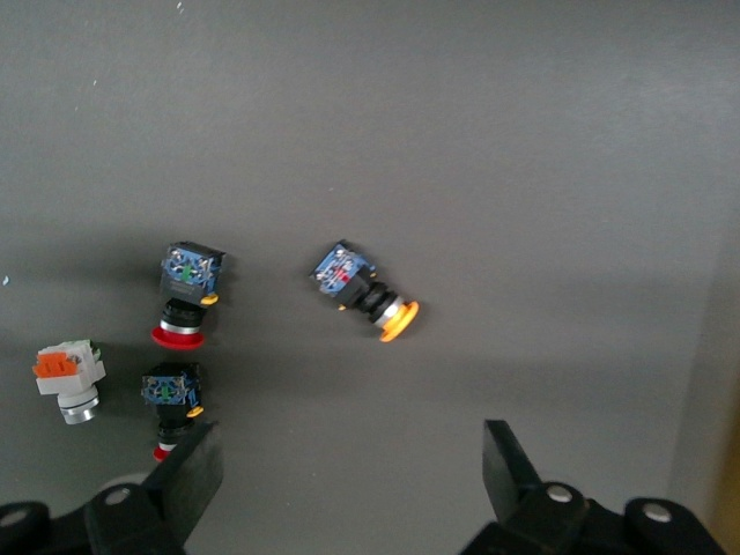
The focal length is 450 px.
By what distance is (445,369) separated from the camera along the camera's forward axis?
365 millimetres

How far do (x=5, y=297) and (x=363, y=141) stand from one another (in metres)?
0.325

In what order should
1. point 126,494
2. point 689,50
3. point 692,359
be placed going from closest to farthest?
point 126,494 < point 689,50 < point 692,359

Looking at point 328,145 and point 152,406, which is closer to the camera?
point 328,145

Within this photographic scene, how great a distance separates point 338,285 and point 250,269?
0.079 metres

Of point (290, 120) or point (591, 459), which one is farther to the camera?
point (591, 459)

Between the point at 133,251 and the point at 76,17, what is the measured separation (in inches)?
6.71

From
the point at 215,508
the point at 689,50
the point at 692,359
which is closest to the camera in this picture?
the point at 689,50

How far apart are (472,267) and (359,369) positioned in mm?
123

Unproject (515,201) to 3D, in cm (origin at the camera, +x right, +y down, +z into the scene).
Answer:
(10.5, -5.7, 33.2)

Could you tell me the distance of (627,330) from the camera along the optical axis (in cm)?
34.9

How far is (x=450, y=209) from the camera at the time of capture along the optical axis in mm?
335

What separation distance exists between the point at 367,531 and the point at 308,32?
0.414 m

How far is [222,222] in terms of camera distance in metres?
0.347

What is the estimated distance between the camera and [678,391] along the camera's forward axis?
1.174 ft

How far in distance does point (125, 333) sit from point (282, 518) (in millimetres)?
216

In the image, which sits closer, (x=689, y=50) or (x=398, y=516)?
(x=689, y=50)

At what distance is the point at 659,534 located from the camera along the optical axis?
0.293ft

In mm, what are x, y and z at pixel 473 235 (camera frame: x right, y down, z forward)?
(76, -33, 339)

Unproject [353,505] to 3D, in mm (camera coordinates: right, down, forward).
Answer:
(-18, 203, 398)

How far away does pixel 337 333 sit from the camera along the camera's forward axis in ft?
1.190

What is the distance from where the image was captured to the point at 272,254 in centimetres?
35.0

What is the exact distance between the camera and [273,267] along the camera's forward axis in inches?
13.90
